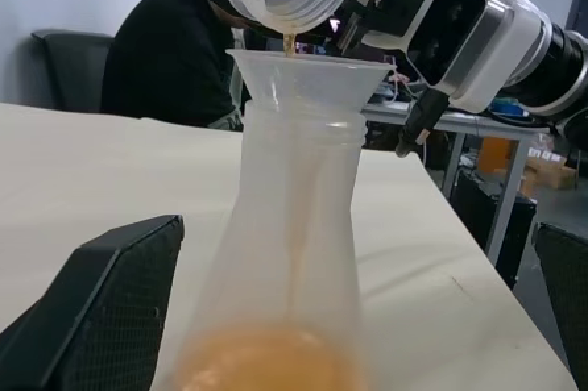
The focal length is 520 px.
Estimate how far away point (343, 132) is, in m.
0.169
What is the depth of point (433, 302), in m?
0.367
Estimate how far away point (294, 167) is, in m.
0.172
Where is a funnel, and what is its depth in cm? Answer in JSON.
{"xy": [301, 82], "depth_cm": 16.1}
